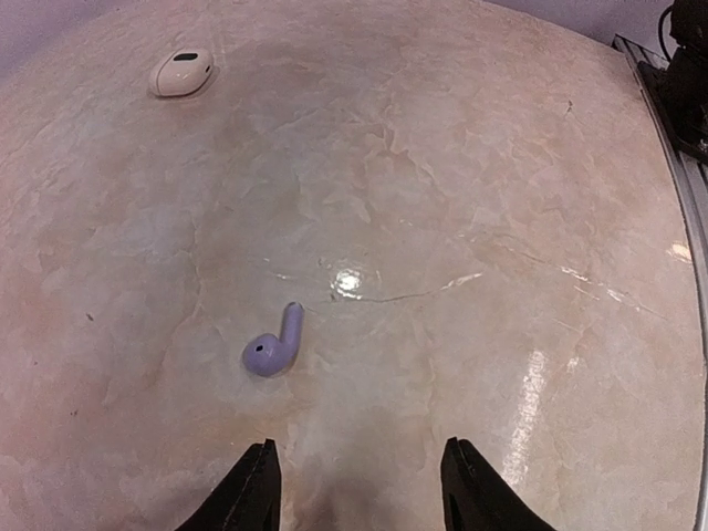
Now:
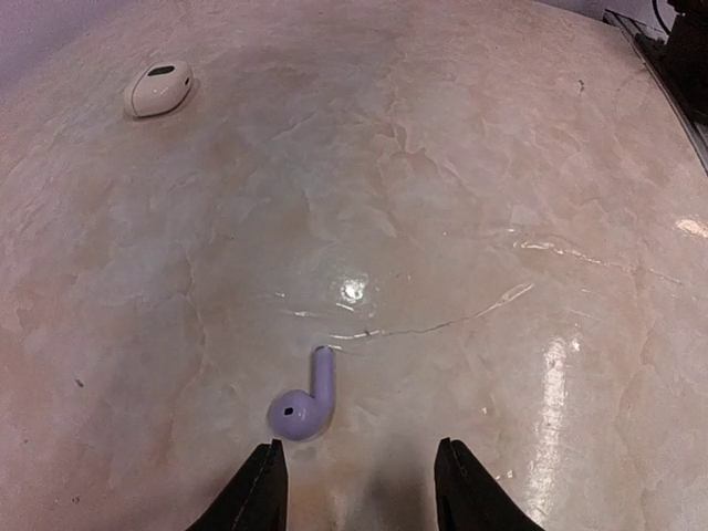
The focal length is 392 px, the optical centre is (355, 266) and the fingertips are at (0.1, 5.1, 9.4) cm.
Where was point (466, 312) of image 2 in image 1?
[419, 290]
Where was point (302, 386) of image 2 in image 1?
[274, 332]
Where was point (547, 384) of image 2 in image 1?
[481, 359]
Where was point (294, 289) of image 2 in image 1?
[278, 256]
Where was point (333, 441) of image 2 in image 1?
[293, 380]
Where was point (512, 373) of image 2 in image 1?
[451, 345]
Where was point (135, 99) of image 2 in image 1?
[160, 80]
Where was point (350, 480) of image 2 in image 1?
[302, 414]
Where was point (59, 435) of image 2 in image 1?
[66, 359]
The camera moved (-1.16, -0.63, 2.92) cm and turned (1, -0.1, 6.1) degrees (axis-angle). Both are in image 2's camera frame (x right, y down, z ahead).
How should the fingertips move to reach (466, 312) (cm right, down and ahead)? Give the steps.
Same point in image 1: (419, 290)
Lens distortion: small
Corrected for the turn = (419, 290) rotated by (-1, 0.1, -6.1) degrees = (422, 290)
Disparity in x = 422 − 466 = -44 px
Pixels from centre = 422 − 355 = 67 px
Depth = (focal length × move right − pixels from centre × move ahead) / disparity = (392 × (-1.16) − 67 × 2.92) / (-44) = (-454.72 − 195.64) / (-44) = -650.36 / (-44) = 14.8 cm
Right of the camera = (x − centre x) × depth / focal length = (466 − 355) × 14.8 / 392 = 4.2 cm
Down from the camera = (y − centre y) × depth / focal length = (312 − 266) × 14.8 / 392 = 1.7 cm
From the fingertips = (right, down, depth) − fingertips = (4.2, 1.7, 14.8) − (0.1, 5.1, 9.4) = (4.1, -3.4, 5.4) cm
Between the fingers? no
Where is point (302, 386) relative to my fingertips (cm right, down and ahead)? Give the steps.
Same point in image 1: (274, 332)
Lens distortion: small
Corrected for the turn = (274, 332) rotated by (-1, 0.1, -6.1) degrees = (282, 347)
Disparity in y = 347 − 386 = -39 px
Pixels from centre = 347 − 266 = 81 px
Depth = (focal length × move down − pixels from centre × move ahead) / disparity = (392 × (-0.63) − 81 × 2.92) / (-39) = (-246.96 − 236.52) / (-39) = -483.48 / (-39) = 12.4 cm
Right of the camera ≈ -1.7 cm
Down from the camera ≈ 4.0 cm
From the fingertips = (right, down, depth) − fingertips = (-1.7, 4.0, 12.4) − (0.1, 5.1, 9.4) = (-1.8, -1.1, 3.0) cm
Between the fingers? no
